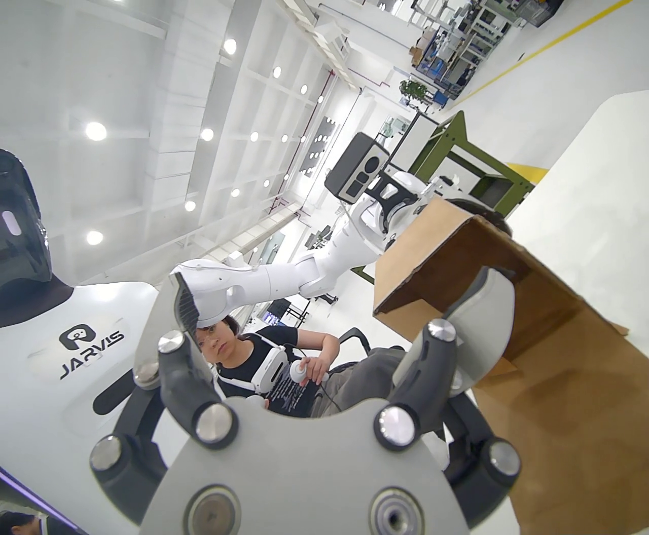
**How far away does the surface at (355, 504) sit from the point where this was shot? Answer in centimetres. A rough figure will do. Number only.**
4

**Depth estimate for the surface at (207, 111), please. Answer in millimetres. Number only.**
4031

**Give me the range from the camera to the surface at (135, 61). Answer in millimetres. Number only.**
2875

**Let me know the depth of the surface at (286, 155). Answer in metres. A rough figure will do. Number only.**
6.00

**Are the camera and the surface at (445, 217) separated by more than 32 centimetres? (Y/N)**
N

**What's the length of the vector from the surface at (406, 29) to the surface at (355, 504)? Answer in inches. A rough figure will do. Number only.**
177

